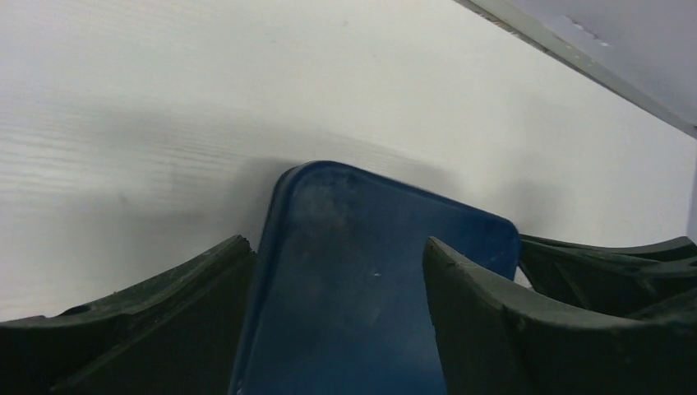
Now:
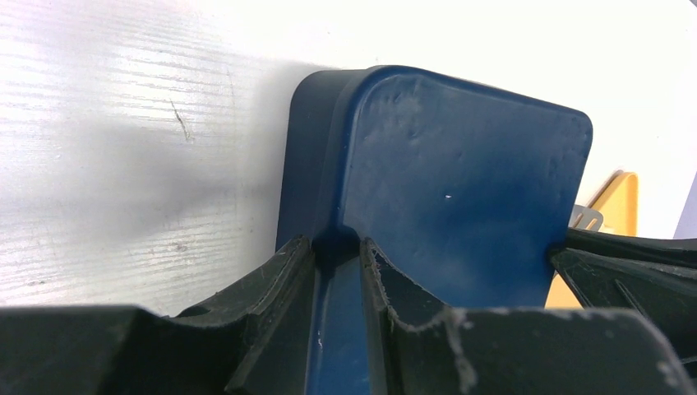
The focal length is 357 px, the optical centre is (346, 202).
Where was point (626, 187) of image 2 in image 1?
hidden
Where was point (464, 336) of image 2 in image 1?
on the gripper
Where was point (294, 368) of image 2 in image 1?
on the gripper
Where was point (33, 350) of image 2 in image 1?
on the gripper
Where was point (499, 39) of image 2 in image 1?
[435, 135]
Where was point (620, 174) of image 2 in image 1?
hidden
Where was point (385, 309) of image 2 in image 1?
on the gripper
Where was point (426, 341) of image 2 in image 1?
on the gripper
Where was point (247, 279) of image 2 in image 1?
on the gripper
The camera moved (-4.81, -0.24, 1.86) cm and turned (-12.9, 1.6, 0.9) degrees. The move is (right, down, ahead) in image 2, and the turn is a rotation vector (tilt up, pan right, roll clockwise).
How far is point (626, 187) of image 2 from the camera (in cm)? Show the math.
Same point in image 1: hidden, so can't triangulate
Depth ≈ 47.4 cm
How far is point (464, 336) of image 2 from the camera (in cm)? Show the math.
Same point in image 1: it moves with the camera, so can't triangulate
Depth ≈ 3.2 cm
